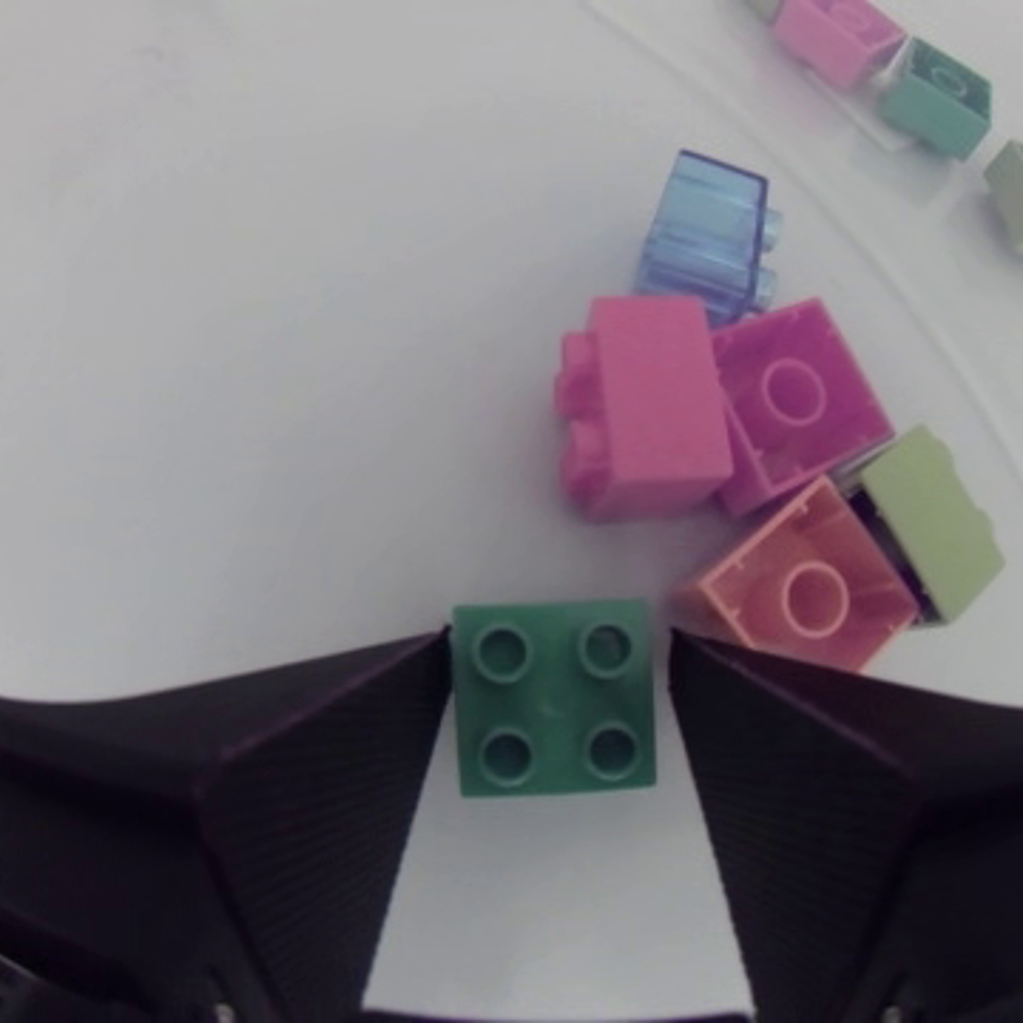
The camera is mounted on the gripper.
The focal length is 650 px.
### To correct an aim that landed on the dark green brick at (552,700) when the pale blue brick at (706,228) was the target, which way in the image should it move, left or right?
(1) left
(2) right
(2)

### After a 180-degree roll of the camera about its lens axis, is the salmon brick at (799,581) pictured to the right or left of the dark green brick at (552,700)?
(1) left
(2) right
(1)

### Suppose the image is rotated 180 degrees. Which of the salmon brick at (799,581) or the pale blue brick at (706,228) would end up nearer the bottom edge?
(1) the salmon brick
(2) the pale blue brick
(2)

### A list of the two items meant to run from right to left was accidentally written left to right. Which item heads that mistaken list, the pale blue brick at (706,228) or the olive brick at (936,518)?
(1) the olive brick
(2) the pale blue brick
(2)

